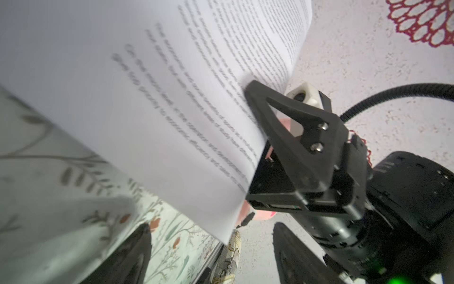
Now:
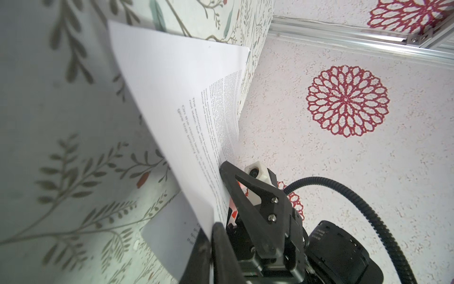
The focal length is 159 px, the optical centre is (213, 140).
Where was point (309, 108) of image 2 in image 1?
[391, 15]
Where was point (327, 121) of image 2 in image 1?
[423, 28]
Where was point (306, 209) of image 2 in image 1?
[374, 154]
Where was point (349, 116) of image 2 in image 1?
out of view
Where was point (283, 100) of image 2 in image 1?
[347, 14]
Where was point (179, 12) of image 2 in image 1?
out of view
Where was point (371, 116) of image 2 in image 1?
out of view
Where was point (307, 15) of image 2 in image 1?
out of view
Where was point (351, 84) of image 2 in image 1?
out of view
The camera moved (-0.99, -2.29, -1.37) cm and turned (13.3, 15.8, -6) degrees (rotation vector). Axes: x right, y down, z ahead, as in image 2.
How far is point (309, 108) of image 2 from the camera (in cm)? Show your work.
Match in image 1: (391, 15)
Lens distortion: small, but non-square pixels can throw off triangulation
Depth by eye ≈ 46.5 cm
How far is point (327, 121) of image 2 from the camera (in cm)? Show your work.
Match in image 1: (423, 28)
Lens distortion: small, but non-square pixels can throw off triangulation
Depth by eye ≈ 44.9 cm
